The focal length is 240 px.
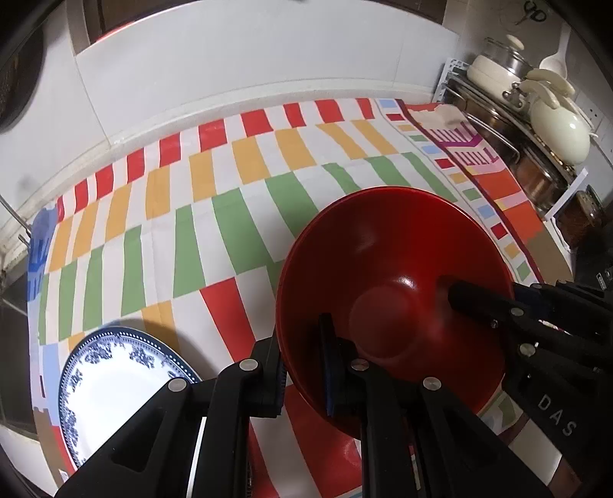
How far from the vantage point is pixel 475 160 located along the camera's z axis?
331mm

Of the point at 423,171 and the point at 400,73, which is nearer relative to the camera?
the point at 423,171

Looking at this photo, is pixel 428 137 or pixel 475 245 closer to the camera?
pixel 475 245

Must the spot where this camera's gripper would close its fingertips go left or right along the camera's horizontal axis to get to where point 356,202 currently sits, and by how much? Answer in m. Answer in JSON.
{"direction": "right", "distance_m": 0.024}

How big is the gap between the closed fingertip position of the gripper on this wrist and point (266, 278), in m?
0.081

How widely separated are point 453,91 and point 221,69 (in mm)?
440

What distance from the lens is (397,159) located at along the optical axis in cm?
29.6

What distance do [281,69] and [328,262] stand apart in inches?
14.10

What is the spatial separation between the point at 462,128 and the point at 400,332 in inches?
19.31

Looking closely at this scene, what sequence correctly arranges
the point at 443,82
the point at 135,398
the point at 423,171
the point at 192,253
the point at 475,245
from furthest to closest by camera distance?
the point at 443,82, the point at 423,171, the point at 192,253, the point at 135,398, the point at 475,245

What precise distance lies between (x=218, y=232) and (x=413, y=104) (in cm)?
49.3

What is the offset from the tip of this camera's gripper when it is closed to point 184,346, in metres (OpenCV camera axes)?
(-0.100, 0.037, 0.039)

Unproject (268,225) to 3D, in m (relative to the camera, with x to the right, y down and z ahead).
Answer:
(-0.035, -0.035, 0.230)

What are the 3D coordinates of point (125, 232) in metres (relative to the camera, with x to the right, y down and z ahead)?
(-0.214, -0.034, 0.222)

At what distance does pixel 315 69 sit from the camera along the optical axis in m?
0.303

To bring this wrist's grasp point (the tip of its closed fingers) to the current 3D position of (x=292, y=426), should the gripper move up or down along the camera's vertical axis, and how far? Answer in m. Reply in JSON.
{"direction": "down", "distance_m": 0.090}

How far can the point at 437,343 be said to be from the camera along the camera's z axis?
0.114 metres

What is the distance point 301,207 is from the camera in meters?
0.242

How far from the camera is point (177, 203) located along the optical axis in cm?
24.2

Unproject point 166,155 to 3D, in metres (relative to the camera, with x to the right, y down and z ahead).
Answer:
(-0.205, -0.156, 0.282)

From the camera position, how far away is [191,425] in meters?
0.055

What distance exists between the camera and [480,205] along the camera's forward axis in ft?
0.875

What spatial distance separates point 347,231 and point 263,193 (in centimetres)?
16.6

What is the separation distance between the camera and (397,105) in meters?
0.365

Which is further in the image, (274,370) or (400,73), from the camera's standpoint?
(400,73)

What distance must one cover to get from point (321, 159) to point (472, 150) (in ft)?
1.115

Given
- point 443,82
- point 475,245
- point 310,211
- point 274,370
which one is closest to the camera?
point 274,370
